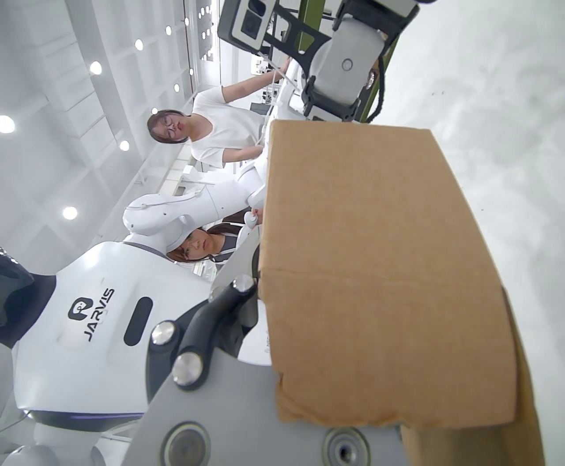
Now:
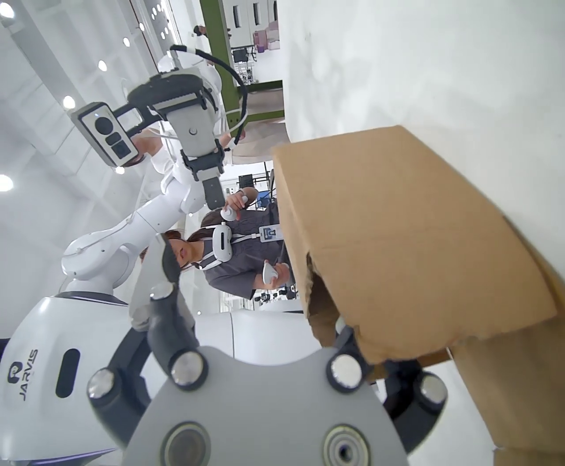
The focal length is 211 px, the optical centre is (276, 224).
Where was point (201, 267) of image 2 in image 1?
[214, 260]
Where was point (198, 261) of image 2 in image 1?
[215, 254]
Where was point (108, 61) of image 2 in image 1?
[146, 42]
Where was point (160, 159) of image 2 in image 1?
[199, 146]
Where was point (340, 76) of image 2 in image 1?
[468, 132]
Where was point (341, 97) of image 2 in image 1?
[463, 145]
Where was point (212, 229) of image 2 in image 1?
[238, 227]
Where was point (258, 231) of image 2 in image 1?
hidden
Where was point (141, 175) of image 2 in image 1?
[143, 158]
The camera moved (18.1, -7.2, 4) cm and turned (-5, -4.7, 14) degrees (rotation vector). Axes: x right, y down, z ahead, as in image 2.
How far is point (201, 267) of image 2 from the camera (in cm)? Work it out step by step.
Match in image 1: (214, 260)
Lens distortion: small
Corrected for the turn = (214, 260) rotated by (5, 4.7, -14) degrees = (241, 252)
Shift in x = 241 - 201 = 40 px
Pixels from centre = 241 - 276 = -35 px
Depth = (focal length * move right - pixels from centre * move ahead) / shift = (211 * 18.1 - (-35) * 4) / 40 = (3819.1 - (-140)) / 40 = 3959.1 / 40 = 99.0 cm
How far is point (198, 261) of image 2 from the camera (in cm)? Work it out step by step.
Match in image 1: (215, 254)
Lens distortion: small
Corrected for the turn = (215, 254) rotated by (5, 4.7, -14) degrees = (240, 247)
Shift in x = 240 - 198 = 42 px
Pixels from centre = 240 - 276 = -36 px
Depth = (focal length * move right - pixels from centre * move ahead) / shift = (211 * 18.1 - (-36) * 4) / 42 = (3819.1 - (-144)) / 42 = 3963.1 / 42 = 94.4 cm
